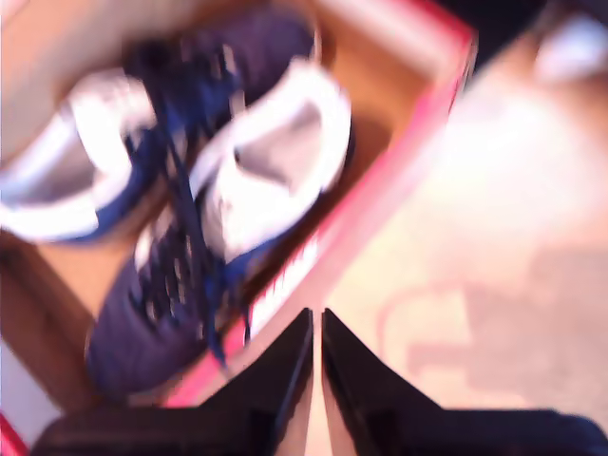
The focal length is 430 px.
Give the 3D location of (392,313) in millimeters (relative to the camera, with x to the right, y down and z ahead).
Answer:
(63, 66, 329)

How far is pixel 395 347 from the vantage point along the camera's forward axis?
1.064ft

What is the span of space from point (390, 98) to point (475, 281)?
0.16 m

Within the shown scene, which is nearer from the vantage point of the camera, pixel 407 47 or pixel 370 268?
pixel 407 47

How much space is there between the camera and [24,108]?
0.953 ft

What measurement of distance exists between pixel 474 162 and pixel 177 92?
0.23 meters

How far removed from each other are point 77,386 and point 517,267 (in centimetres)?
34.3

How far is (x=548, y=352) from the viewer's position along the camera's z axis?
12.24 inches

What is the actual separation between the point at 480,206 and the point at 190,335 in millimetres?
234

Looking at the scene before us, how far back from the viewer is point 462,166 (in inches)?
13.58

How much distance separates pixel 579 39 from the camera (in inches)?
12.53

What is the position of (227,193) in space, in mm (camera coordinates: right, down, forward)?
(-52, -22, 272)

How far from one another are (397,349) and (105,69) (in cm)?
29.2

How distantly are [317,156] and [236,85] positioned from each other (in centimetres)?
8.4

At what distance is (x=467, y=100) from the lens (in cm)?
35.6

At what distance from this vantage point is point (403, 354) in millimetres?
323

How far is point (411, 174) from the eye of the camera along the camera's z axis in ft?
1.14

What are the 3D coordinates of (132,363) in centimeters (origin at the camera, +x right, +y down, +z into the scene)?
(-12.0, 9.2, 29.4)

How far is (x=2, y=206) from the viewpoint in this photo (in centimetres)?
27.6

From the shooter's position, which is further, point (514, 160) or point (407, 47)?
point (514, 160)
